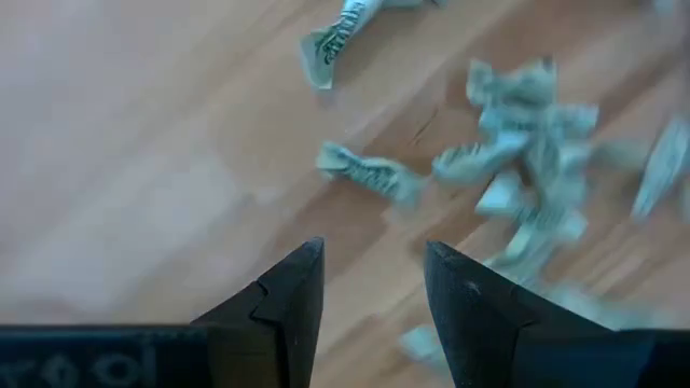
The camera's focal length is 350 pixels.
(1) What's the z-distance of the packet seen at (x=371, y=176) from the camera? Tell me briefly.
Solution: Roughly 18.9 cm from the viewpoint.
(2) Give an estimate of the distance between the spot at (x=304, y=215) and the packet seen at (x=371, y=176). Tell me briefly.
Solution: Just about 4.3 cm.
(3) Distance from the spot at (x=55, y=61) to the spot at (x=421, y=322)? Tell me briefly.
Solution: About 24.3 cm, straight-line.
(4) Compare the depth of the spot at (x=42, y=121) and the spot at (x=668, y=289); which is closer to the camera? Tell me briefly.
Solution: The spot at (x=42, y=121).
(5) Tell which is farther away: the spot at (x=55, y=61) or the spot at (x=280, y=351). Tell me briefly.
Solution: The spot at (x=55, y=61).
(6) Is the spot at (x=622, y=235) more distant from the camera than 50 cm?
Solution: No.
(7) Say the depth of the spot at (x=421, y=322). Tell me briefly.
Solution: About 21.3 cm.
